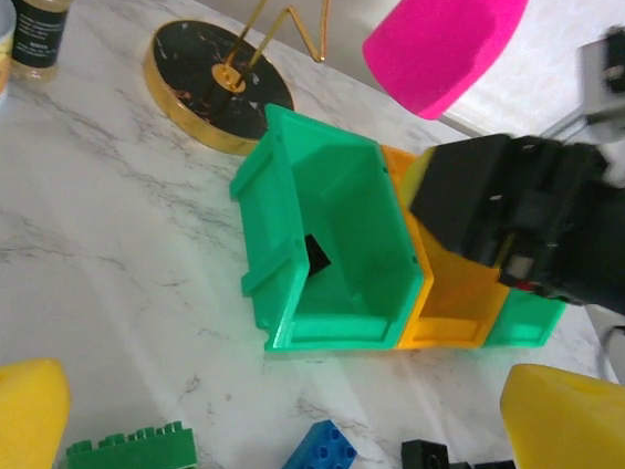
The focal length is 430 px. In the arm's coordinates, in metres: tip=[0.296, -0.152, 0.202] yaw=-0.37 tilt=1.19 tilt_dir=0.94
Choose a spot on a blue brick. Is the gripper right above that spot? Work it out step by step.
Blue brick: at (322, 458)
Where the gripper would land: (106, 465)
Gap right in the picture: about 0.135 m
Gap up in the picture: about 0.016 m
Picture right, in the arm's axes = (cos(yaw), sin(yaw)) = (cos(-0.37), sin(-0.37)) = (0.932, -0.362)
Picture up, in the arm's axes = (-sin(yaw), cos(yaw)) = (0.362, 0.932)
Move = gap right * picture right + gap up * picture up = 0.135 * (0.932, -0.362) + 0.016 * (0.362, 0.932) = (0.132, -0.034) m
Goal = tip + move = (0.296, -0.152) + (0.132, -0.034) = (0.428, -0.186) m
Distance to move = sqrt(0.132^2 + (-0.034)^2) = 0.136 m
Lined up (within 0.02 m)? 0.136 >= 0.02, so no
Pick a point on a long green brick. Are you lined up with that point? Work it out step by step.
Long green brick: at (150, 452)
Where the gripper would land: (106, 465)
Gap right in the picture: about 0.021 m
Gap up in the picture: about 0.008 m
Picture right, in the arm's axes = (cos(yaw), sin(yaw)) = (cos(-0.37), sin(-0.37)) = (0.932, -0.362)
Picture up, in the arm's axes = (-sin(yaw), cos(yaw)) = (0.362, 0.932)
Move = gap right * picture right + gap up * picture up = 0.021 * (0.932, -0.362) + 0.008 * (0.362, 0.932) = (0.022, 0.000) m
Goal = tip + move = (0.296, -0.152) + (0.022, 0.000) = (0.318, -0.152) m
Distance to move = sqrt(0.022^2 + 0.000^2) = 0.022 m
Lined up (within 0.02 m)? 0.022 >= 0.02, so no
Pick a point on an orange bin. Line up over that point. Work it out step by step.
Orange bin: at (462, 295)
Where the gripper would land: (106, 465)
Gap right in the picture: about 0.304 m
Gap up in the picture: about 0.177 m
Picture right, in the arm's axes = (cos(yaw), sin(yaw)) = (cos(-0.37), sin(-0.37)) = (0.932, -0.362)
Picture up, in the arm's axes = (-sin(yaw), cos(yaw)) = (0.362, 0.932)
Move = gap right * picture right + gap up * picture up = 0.304 * (0.932, -0.362) + 0.177 * (0.362, 0.932) = (0.347, 0.055) m
Goal = tip + move = (0.296, -0.152) + (0.347, 0.055) = (0.643, -0.097) m
Distance to move = sqrt(0.347^2 + 0.055^2) = 0.351 m
Lined up already (within 0.02 m)? 0.351 >= 0.02, so no
